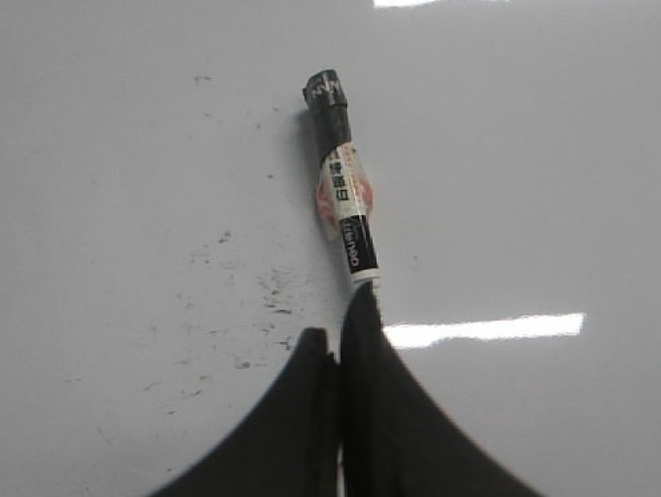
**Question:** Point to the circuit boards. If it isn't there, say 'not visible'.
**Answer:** not visible

**Question:** Let me know the depth of the spot at pixel (278, 257).
**Answer:** approximately 13.7 inches

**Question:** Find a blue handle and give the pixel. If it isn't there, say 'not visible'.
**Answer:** not visible

